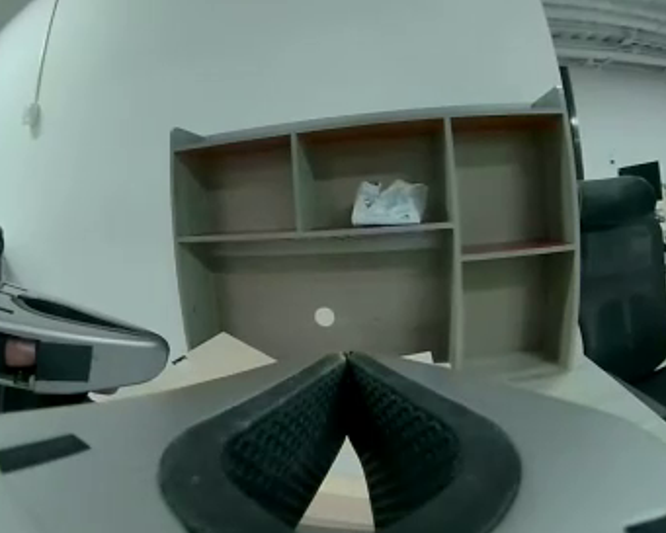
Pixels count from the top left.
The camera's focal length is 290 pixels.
Operator: The spot at pixel (499,342) closer than 1700mm to the lens? Write 1 for yes and 0 for no.
Robot: 1
Operator: Measured from the camera, is the spot at pixel (329,268) farther than the spot at pixel (90,282)? Write 1 for yes and 0 for no.
Robot: 0
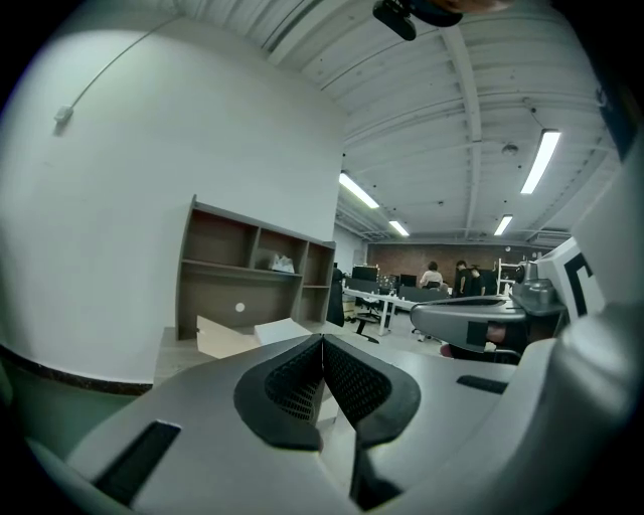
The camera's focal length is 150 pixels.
Operator: The spot at pixel (233,150) closer than 2000mm to the lens? Write 1 for yes and 0 for no.
Robot: 1
Operator: Measured from the camera, is the spot at pixel (310,265) farther than the spot at pixel (338,278)? Write 1 for yes and 0 for no.
Robot: 0
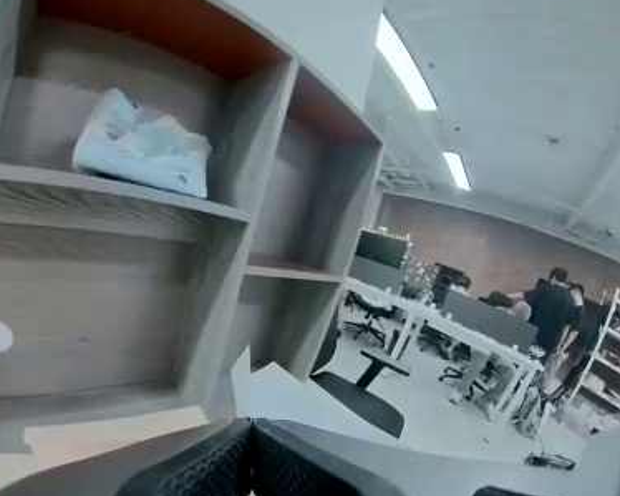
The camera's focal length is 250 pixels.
Operator: The spot at pixel (448,364) closer than 7200mm to the lens? Write 1 for yes and 0 for no.
Robot: 1
Operator: Measured from the camera, is the spot at pixel (425,90) farther than the spot at pixel (295,274)? Write 1 for yes and 0 for no.
Robot: 1
